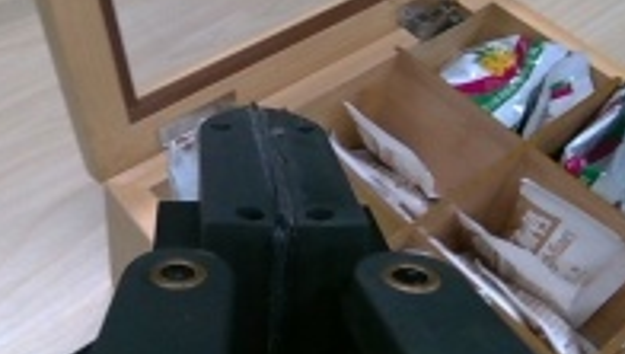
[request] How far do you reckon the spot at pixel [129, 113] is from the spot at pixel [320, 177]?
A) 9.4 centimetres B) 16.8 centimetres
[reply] B
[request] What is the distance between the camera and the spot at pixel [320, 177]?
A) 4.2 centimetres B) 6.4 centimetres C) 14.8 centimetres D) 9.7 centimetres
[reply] D
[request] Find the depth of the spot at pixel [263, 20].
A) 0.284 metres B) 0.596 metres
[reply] A
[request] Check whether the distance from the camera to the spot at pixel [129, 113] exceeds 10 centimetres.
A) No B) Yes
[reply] B
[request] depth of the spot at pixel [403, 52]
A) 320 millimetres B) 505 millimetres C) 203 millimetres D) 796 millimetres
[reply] A
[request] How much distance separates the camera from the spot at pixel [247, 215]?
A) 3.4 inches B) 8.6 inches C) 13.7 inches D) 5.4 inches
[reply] A
